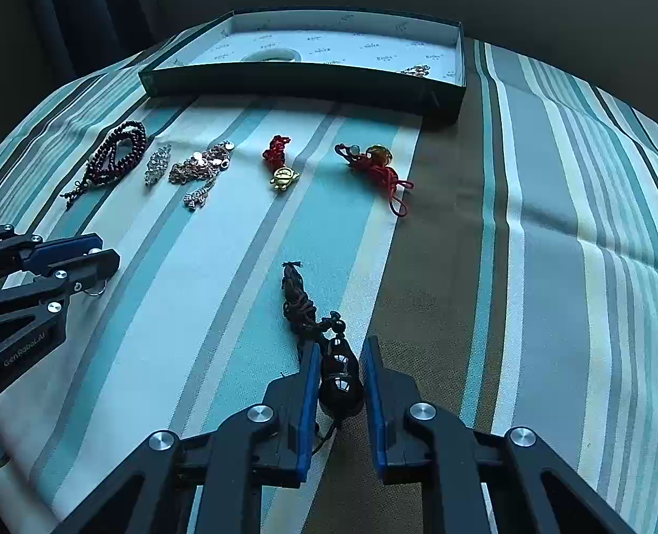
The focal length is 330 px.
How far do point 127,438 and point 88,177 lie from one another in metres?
0.211

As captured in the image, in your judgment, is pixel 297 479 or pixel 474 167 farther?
pixel 474 167

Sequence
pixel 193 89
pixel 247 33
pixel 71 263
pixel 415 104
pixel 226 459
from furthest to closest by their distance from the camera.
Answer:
pixel 247 33 > pixel 193 89 > pixel 415 104 > pixel 71 263 > pixel 226 459

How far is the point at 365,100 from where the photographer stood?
23.9 centimetres

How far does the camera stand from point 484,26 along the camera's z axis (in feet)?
1.696

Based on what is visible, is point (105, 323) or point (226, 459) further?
point (105, 323)

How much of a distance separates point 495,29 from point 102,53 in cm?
99.0

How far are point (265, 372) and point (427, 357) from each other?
73mm

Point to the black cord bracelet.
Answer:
[308, 316]

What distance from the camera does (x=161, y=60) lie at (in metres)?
0.283

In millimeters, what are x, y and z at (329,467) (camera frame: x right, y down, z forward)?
(-1, 82, 116)

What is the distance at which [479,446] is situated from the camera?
6.7 centimetres

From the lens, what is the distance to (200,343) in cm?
14.7

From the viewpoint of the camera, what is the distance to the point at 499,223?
17.4 centimetres

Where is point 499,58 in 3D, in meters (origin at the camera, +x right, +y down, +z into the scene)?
(0.239, -0.300, 0.348)

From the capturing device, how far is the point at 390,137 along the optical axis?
21.8 centimetres

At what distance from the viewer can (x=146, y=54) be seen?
461mm

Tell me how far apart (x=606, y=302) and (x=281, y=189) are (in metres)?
0.211
